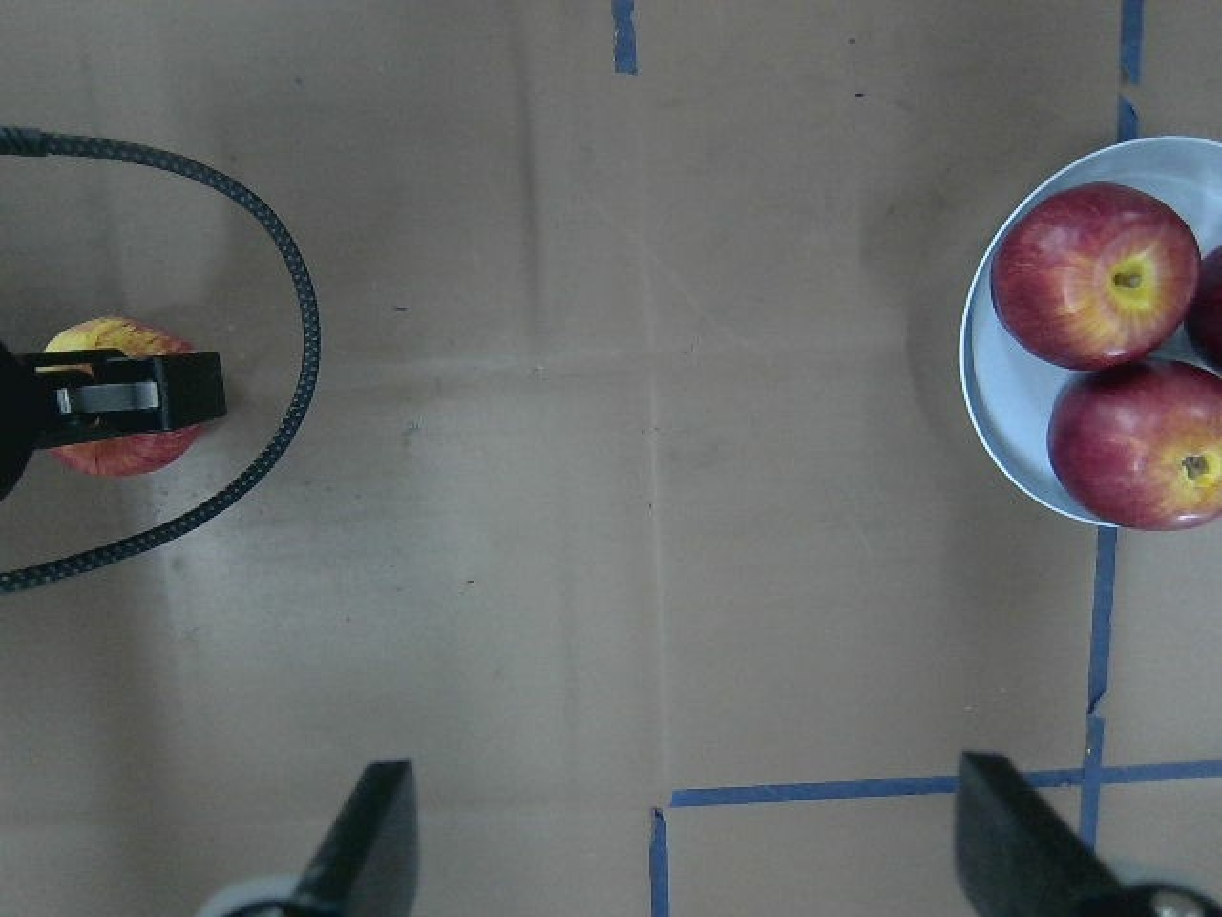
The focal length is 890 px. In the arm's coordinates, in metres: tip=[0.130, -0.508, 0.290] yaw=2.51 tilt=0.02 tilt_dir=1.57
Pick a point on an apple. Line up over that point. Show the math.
Apple: pixel (1093, 277)
Spot straight below the gripper: (635, 505)
Offset right in the picture: about 0.185 m
Offset up in the picture: about 0.102 m
Picture right, in the arm's axes = (cos(yaw), sin(yaw)) = (cos(2.51), sin(2.51)) = (-0.807, 0.590)
Picture up, in the arm's axes = (-sin(yaw), cos(yaw)) = (-0.590, -0.807)
Move = offset right * picture right + offset up * picture up = 0.185 * (-0.807, 0.590) + 0.102 * (-0.590, -0.807) = (-0.209, 0.027) m
New position = tip + move = (0.130, -0.508) + (-0.209, 0.027) = (-0.079, -0.481) m
Length of the move = sqrt((-0.209)^2 + 0.027^2) = 0.211 m
Lined up to begin with (within 0.02 m)? 0.211 >= 0.02, so no
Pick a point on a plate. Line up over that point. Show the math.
Plate: pixel (1012, 390)
Spot straight below the gripper: (635, 505)
Offset right in the picture: about 0.185 m
Offset up in the picture: about 0.054 m
Picture right, in the arm's axes = (cos(yaw), sin(yaw)) = (cos(2.51), sin(2.51)) = (-0.807, 0.590)
Picture up, in the arm's axes = (-sin(yaw), cos(yaw)) = (-0.590, -0.807)
Move = offset right * picture right + offset up * picture up = 0.185 * (-0.807, 0.590) + 0.054 * (-0.590, -0.807) = (-0.181, 0.066) m
New position = tip + move = (0.130, -0.508) + (-0.181, 0.066) = (-0.051, -0.442) m
Length of the move = sqrt((-0.181)^2 + 0.066^2) = 0.193 m
Lined up to begin with (within 0.02 m)? 0.193 >= 0.02, so no
